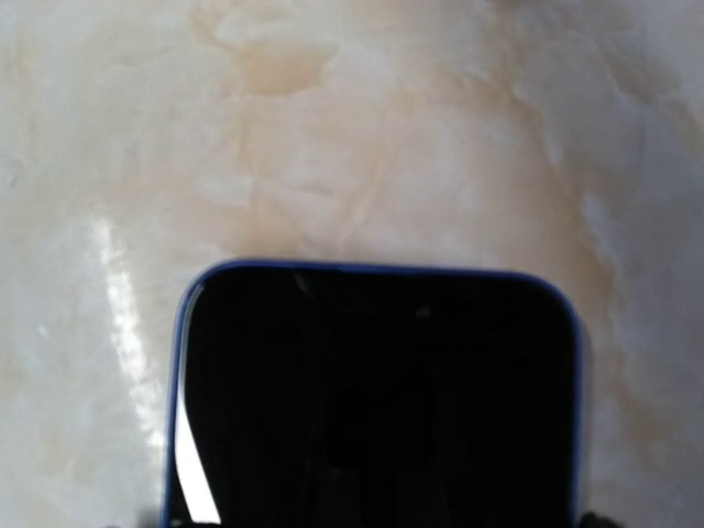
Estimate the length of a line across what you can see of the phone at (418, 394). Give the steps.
Physical span ~ 7.7 cm
Edge pixels: (172, 394), (580, 394)
Span in the image = 580 - 172 = 408 px
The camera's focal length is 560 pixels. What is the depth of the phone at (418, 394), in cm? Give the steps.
Depth = focal length * physical span / span in the image = 560 * 7.7 / 408 = 10.6 cm
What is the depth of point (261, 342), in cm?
10.0
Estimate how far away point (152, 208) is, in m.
0.11
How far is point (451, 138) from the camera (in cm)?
11.2
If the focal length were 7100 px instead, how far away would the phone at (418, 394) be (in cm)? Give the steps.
Depth = focal length * physical span / span in the image = 7100 * 7.7 / 408 = 134.0 cm
